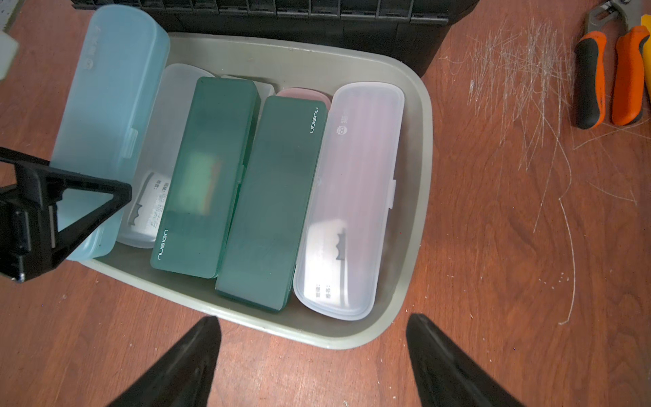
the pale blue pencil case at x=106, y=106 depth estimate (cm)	19.8
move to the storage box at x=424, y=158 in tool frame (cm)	right: 9.2, then up: 3.0, then forward: 13.3
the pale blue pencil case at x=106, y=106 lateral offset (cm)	left: 18.6
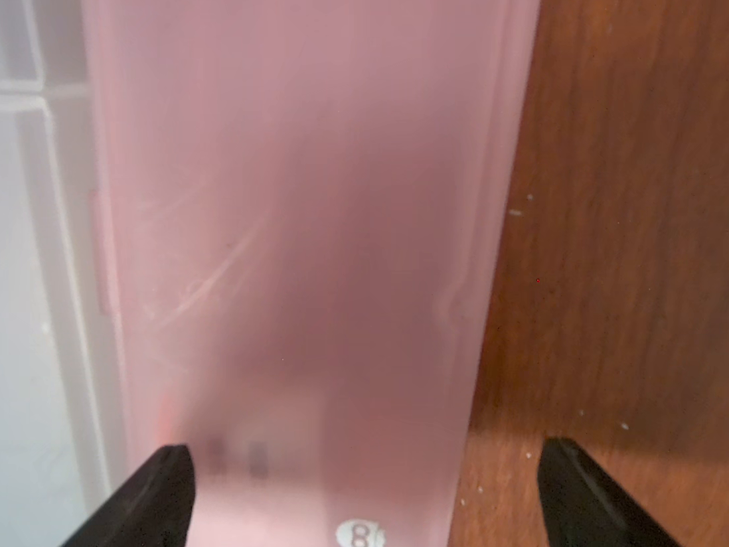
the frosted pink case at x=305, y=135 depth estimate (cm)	8.5
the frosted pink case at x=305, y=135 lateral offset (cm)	left: 1.4
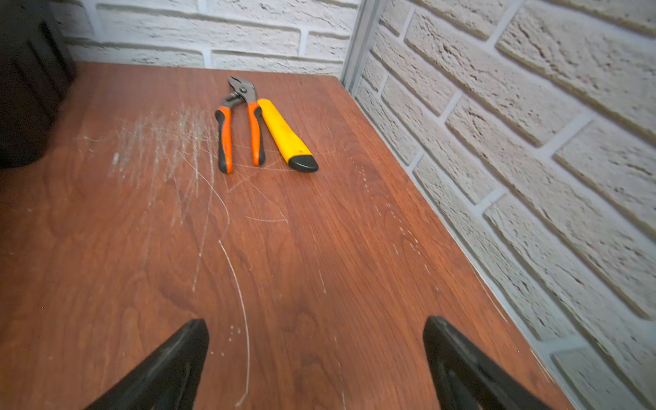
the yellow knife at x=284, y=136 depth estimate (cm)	29.8
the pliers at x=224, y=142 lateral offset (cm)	left: 11.0
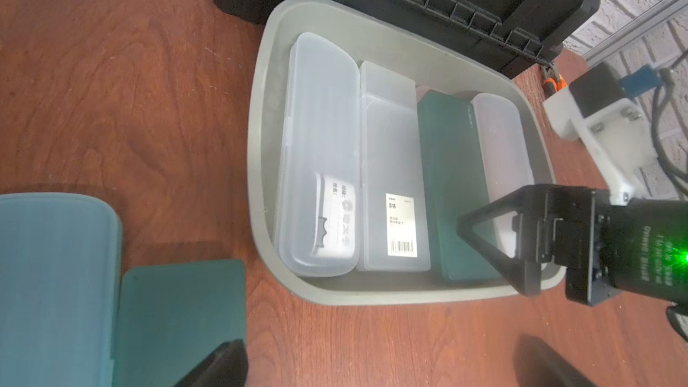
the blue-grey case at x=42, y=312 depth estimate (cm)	16.1
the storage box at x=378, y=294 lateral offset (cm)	left: 0.3
